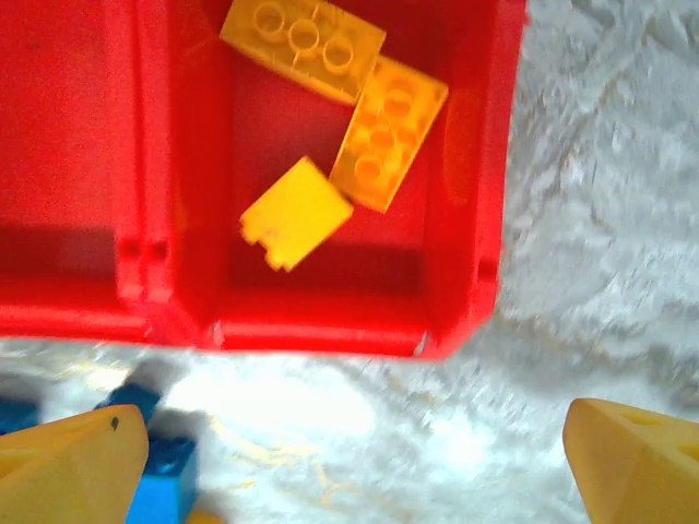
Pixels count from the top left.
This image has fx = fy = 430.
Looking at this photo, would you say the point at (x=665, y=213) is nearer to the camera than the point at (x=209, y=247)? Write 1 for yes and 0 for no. 0
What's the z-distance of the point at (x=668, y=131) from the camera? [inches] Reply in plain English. 8.5 inches from the camera.
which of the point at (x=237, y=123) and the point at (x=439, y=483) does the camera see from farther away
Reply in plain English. The point at (x=439, y=483) is farther.
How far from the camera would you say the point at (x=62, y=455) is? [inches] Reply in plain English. Looks like 2.7 inches.
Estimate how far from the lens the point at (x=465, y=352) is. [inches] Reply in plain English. The depth is 9.3 inches.
